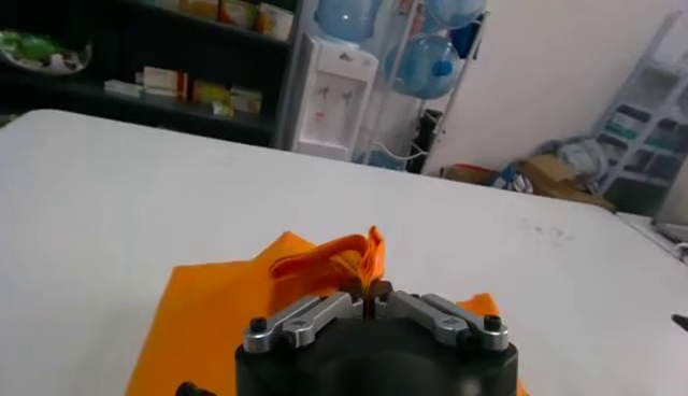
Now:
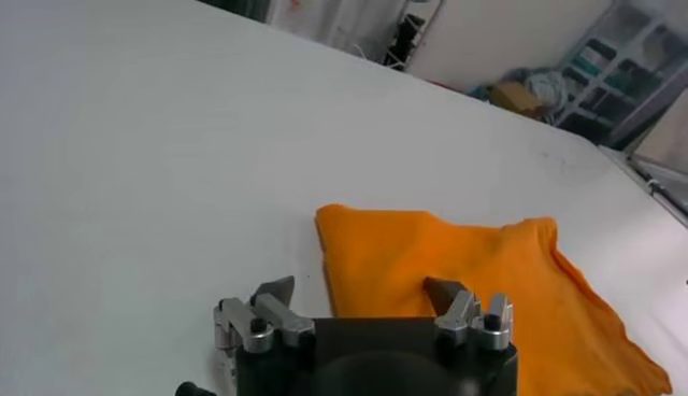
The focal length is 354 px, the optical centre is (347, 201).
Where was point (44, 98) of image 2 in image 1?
[74, 228]
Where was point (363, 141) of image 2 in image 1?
[326, 236]
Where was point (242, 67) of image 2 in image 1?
[231, 186]
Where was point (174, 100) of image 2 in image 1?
[167, 219]
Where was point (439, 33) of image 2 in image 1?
[460, 121]
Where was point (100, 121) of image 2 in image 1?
[108, 240]
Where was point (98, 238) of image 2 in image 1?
[82, 326]
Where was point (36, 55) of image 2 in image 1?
[77, 199]
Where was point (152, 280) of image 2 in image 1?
[112, 357]
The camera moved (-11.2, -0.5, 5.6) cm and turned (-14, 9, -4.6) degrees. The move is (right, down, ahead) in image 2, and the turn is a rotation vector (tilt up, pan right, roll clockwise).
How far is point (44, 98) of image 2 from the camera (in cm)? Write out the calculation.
In image 1: (74, 228)
Lens distortion: small
Corrected for the turn = (74, 228) rotated by (14, -9, 4.6) degrees = (-33, 110)
Parallax in x = -33 - 44 = -77 px
Pixels from centre = -33 - 347 = -380 px
Depth = (focal length · move right - pixels from centre · move ahead) / parallax = (354 · (-11.2) - (-380) · 5.6) / (-77) = (-3964.8 - (-2128)) / (-77) = -1836.8 / (-77) = 23.9 cm
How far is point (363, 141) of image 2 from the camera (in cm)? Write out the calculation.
In image 1: (326, 236)
Lens distortion: small
Corrected for the turn = (326, 236) rotated by (14, -9, 4.6) degrees = (269, 145)
Parallax in x = 269 - 363 = -94 px
Pixels from centre = 269 - 347 = -78 px
Depth = (focal length · move right - pixels from centre · move ahead) / parallax = (354 · (-11.2) - (-78) · 5.6) / (-94) = (-3964.8 - (-436.8)) / (-94) = -3528 / (-94) = 37.5 cm
